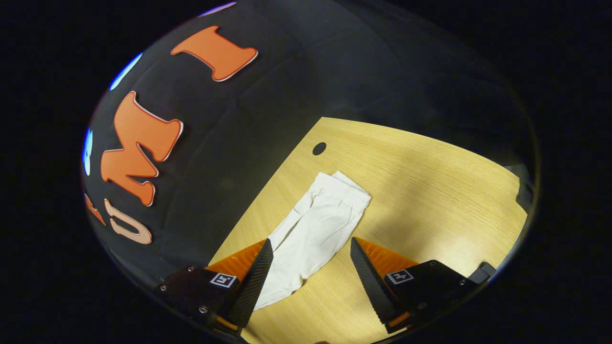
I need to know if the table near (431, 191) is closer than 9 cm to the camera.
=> No
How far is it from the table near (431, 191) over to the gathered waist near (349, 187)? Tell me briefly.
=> 17.4 cm
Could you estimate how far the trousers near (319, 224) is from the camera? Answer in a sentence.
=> It's roughly 32.1 cm from the lens.
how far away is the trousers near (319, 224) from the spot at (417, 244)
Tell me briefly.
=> Roughly 21.0 cm.
